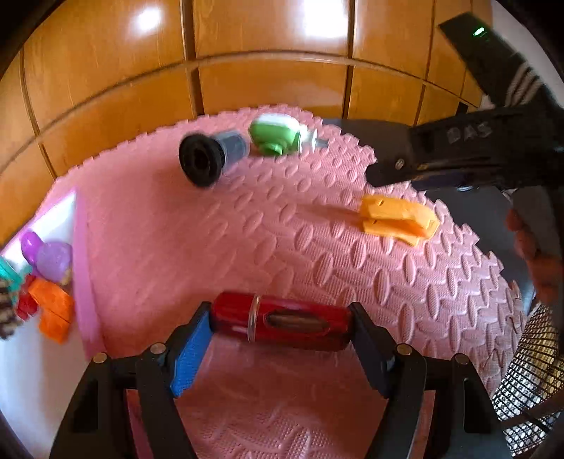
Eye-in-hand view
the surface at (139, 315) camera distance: 11.7 cm
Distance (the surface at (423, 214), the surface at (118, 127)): 51.9 cm
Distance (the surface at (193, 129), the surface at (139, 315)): 33.3 cm
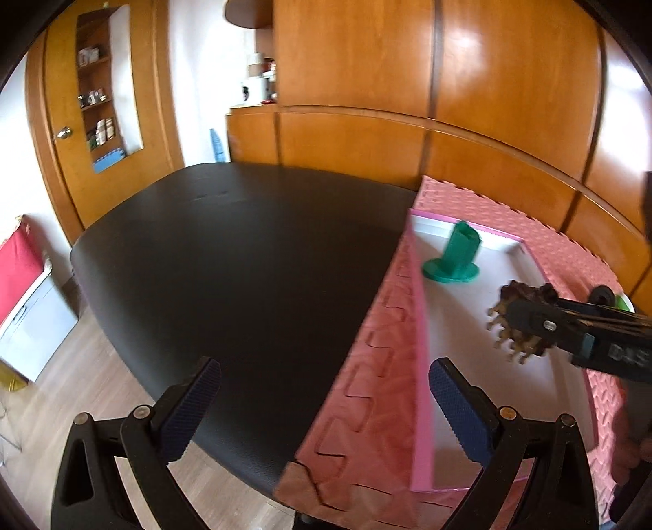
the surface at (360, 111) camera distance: 46.0 cm
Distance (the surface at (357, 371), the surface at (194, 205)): 46.6 cm
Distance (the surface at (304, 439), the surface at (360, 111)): 58.9 cm
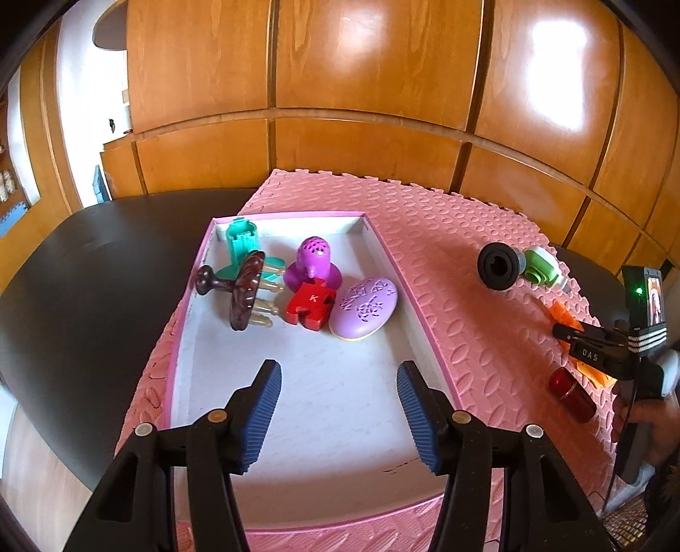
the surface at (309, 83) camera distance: 35.2 cm
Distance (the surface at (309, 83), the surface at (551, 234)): 65.8 cm
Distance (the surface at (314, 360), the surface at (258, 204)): 27.1 cm
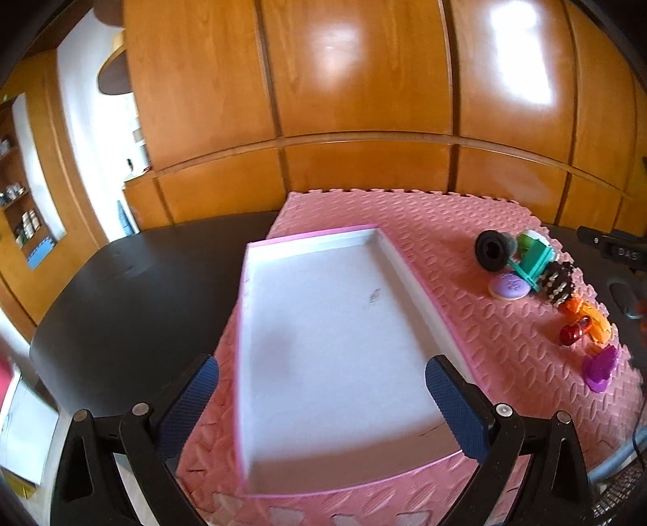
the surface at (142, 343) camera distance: 28.3 cm
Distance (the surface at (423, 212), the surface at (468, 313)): 24.4 cm
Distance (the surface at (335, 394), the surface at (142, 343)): 28.3 cm
